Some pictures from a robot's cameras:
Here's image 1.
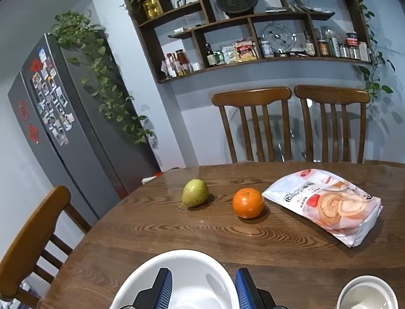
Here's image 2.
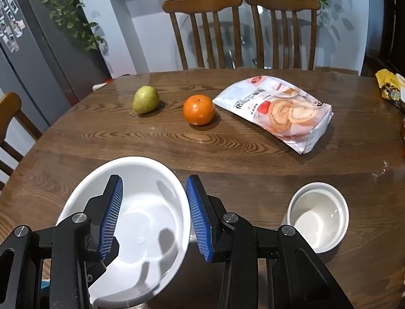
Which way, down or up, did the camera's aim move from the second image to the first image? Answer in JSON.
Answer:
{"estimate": "up"}
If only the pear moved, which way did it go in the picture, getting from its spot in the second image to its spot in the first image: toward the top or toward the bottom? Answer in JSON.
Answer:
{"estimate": "toward the bottom"}
